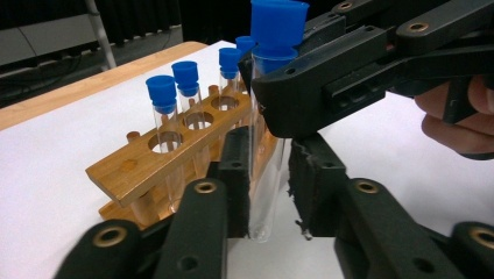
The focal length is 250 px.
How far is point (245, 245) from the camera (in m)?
0.20
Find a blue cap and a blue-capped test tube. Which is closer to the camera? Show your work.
Blue cap: at (231, 55), depth ≈ 17.8 cm
Blue-capped test tube: at (279, 15), depth ≈ 6.1 cm
Compare the depths: 6.1 < 17.8
Closer to the camera: blue-capped test tube
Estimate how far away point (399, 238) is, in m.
0.05
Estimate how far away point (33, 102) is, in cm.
38.3
